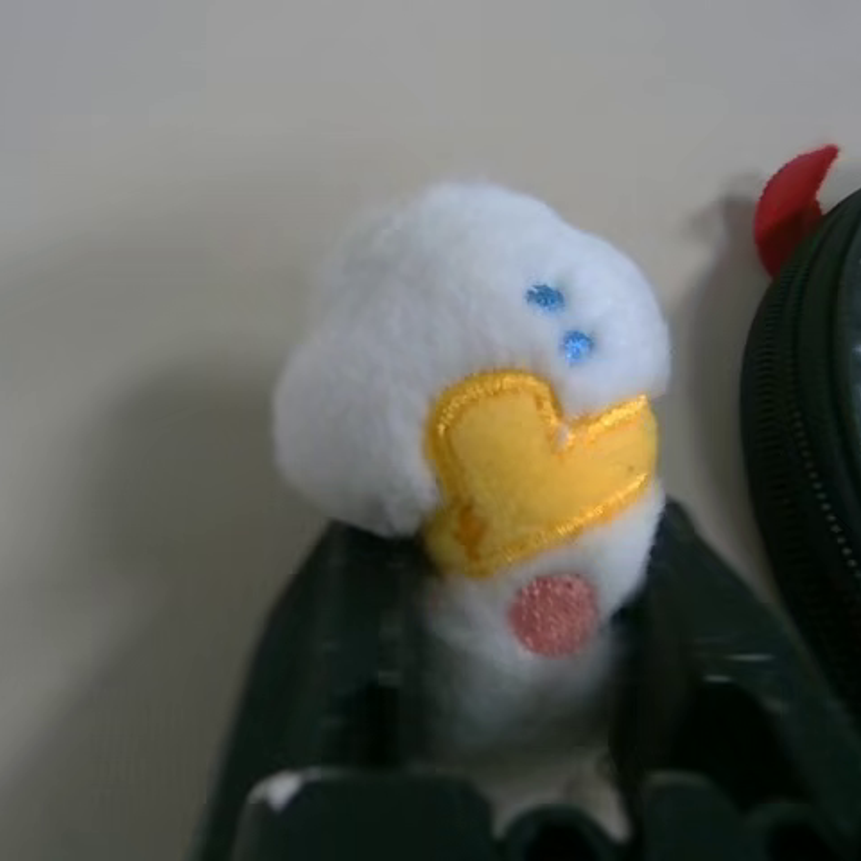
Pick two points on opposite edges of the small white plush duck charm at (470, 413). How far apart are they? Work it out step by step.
Physical span: about 6.2 cm
Edge pixels: (456, 757), (480, 186)
Apparent span = sqrt((480 - 456)^2 + (757 - 186)^2) = 572 px
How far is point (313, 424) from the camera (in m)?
0.074
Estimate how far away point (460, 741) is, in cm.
7.2
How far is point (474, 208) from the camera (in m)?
0.077
